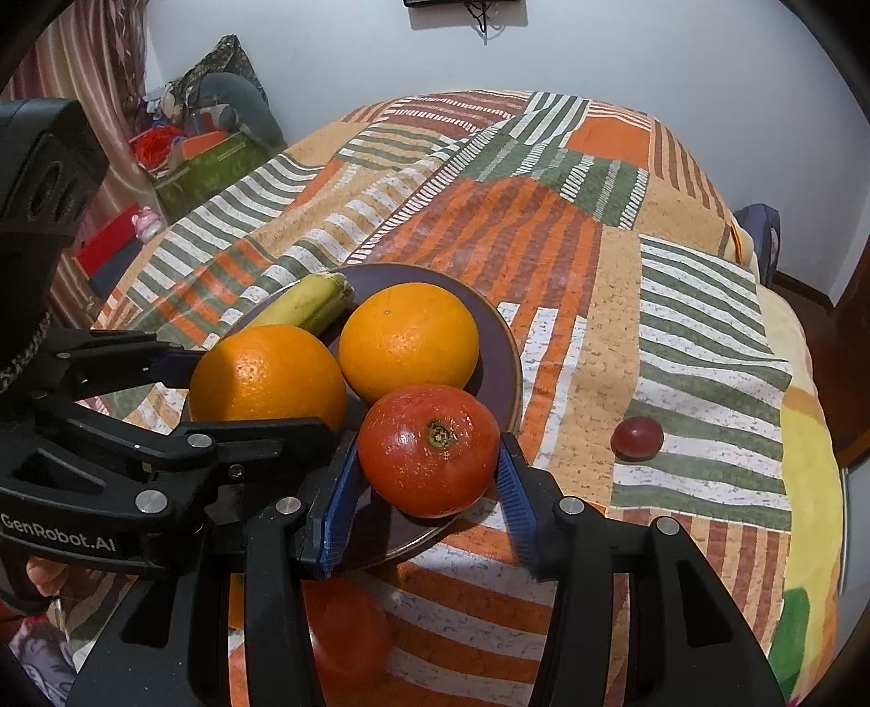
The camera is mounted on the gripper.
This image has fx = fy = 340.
Given a 9 cm finger opening, is the red tomato at (427, 442) too wide? Reply YES or NO.
NO

Hey, the place where the red tomato at (427, 442) is: how would the plate at (385, 533) have to move to get there, in the camera's left/right, up/down and forward/back? (in cm)
right by 1.6, up by 4.2, back by 2.1

